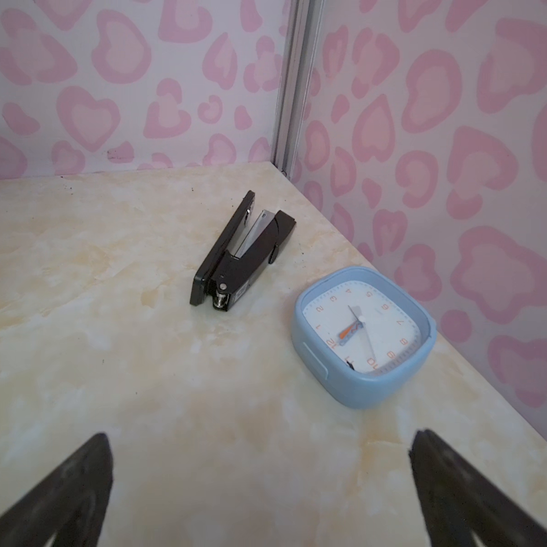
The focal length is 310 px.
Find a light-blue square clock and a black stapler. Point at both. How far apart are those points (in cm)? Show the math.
Light-blue square clock: at (362, 331), depth ≈ 22.3 cm
Black stapler: at (232, 268), depth ≈ 27.1 cm
Offset in the image plane ≈ 10.9 cm
Depth offset = 27.1 - 22.3 = 4.8 cm
Total distance = sqrt(offset in the image plane^2 + depth offset^2) = sqrt(10.9^2 + 4.8^2) = 11.9 cm
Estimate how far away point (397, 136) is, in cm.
36.1
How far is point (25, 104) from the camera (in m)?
0.38
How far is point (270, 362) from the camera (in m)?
0.24
